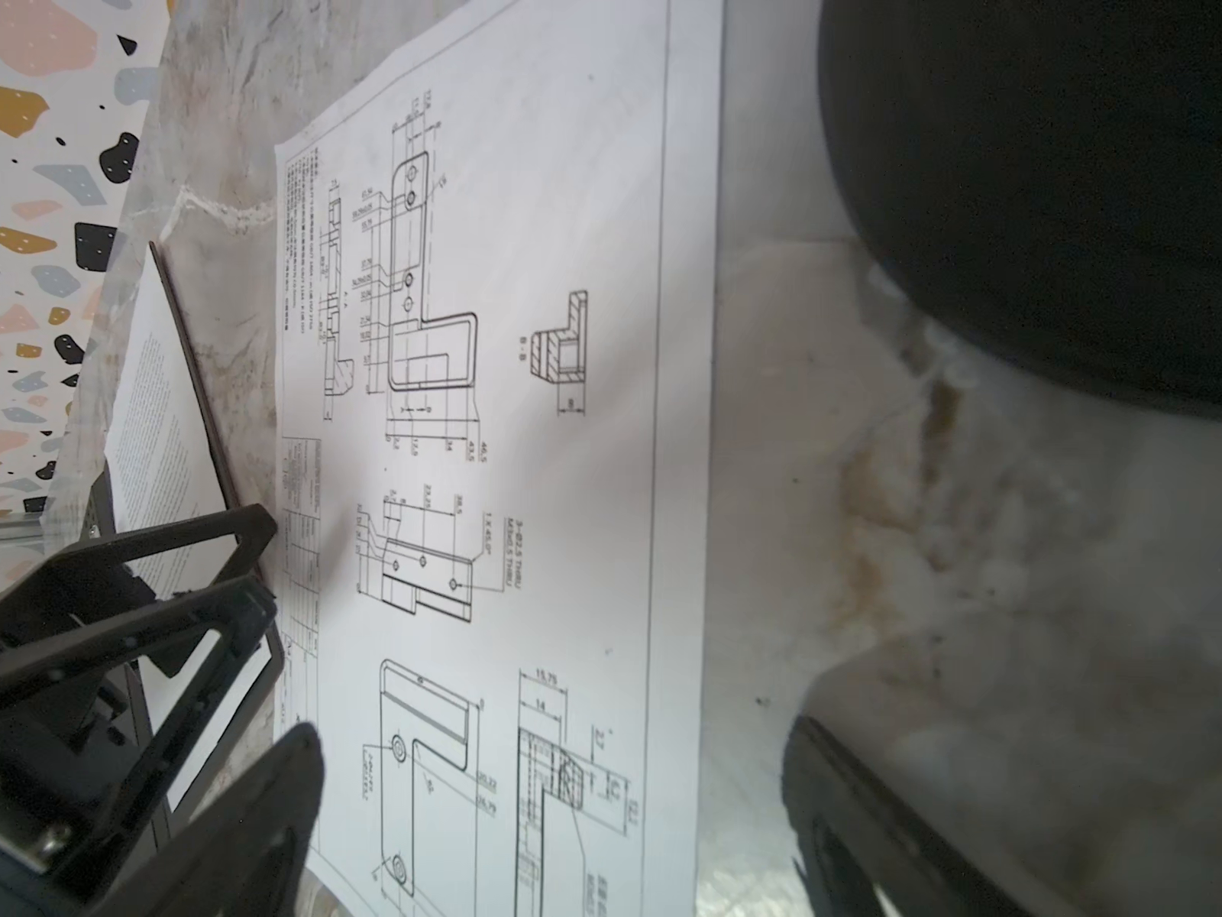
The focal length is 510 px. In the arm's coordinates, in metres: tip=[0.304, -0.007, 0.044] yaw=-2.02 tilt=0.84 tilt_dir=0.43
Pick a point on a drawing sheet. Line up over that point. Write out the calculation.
Drawing sheet: pixel (497, 196)
Spot straight below the gripper: (633, 694)
Offset right in the picture ≈ -0.041 m
Offset up in the picture ≈ 0.120 m
Picture right, in the arm's axes = (cos(yaw), sin(yaw)) = (cos(-2.02), sin(-2.02)) = (-0.434, -0.901)
Picture up, in the arm's axes = (-sin(yaw), cos(yaw)) = (0.901, -0.434)
Move = offset right · picture right + offset up · picture up = -0.041 · (-0.434, -0.901) + 0.120 · (0.901, -0.434) = (0.126, -0.015) m
New position = tip + move = (0.304, -0.007) + (0.126, -0.015) = (0.430, -0.022) m
Length of the move = √(0.126² + (-0.015)²) = 0.127 m
Lined up already (within 0.02 m)? 0.127 ≥ 0.02, so no
